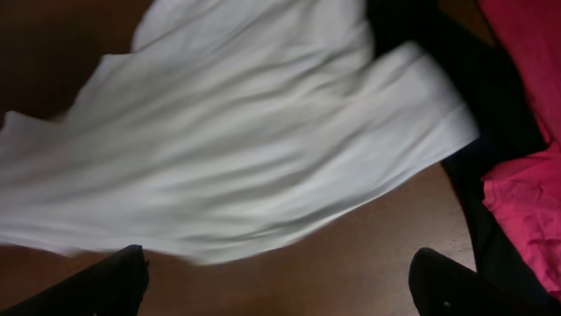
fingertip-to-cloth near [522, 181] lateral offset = right by 0.271 m
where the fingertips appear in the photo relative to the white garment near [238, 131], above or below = below
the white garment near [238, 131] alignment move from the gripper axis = left by 0.053 m / down by 0.053 m
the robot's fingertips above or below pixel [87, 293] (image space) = above
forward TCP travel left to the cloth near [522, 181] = 0.204 m
